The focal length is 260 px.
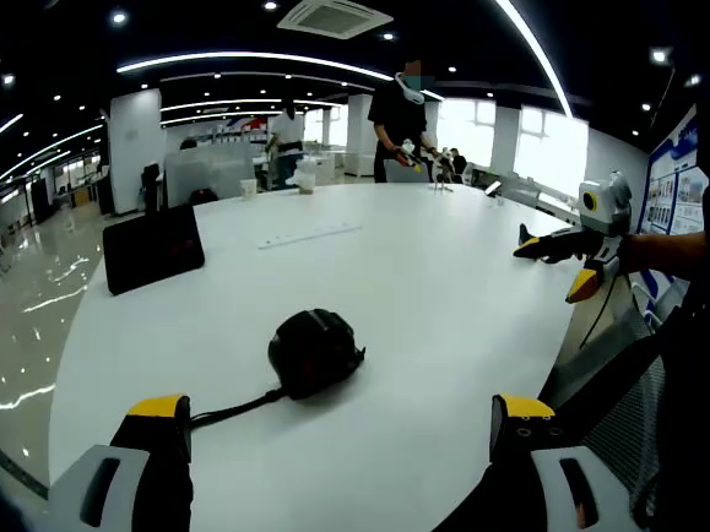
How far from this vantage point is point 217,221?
0.763 metres

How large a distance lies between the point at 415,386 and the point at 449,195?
4.567 feet

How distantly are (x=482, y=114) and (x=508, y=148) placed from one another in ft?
3.223

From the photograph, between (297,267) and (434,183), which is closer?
(297,267)

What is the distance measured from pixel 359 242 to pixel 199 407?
521 millimetres

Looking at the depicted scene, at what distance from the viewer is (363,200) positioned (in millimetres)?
1079

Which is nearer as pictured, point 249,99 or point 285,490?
point 285,490

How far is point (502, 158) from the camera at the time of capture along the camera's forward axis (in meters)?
4.326

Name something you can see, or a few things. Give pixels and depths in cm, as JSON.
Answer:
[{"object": "tape measure", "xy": [315, 352], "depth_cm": 22.1}, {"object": "strap", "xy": [232, 412], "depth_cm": 21.6}]

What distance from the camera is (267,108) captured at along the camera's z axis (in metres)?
5.364

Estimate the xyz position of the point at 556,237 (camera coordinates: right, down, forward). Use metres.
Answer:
(0.276, -0.043, 0.276)

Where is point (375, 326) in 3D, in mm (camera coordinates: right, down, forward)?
(30, 88, 369)

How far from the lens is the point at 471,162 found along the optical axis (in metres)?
4.757

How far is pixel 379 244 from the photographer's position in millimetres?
649

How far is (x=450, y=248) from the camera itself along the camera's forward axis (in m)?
0.672

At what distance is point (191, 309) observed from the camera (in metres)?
0.364

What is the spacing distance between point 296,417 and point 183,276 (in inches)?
15.34

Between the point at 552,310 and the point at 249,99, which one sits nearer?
the point at 552,310
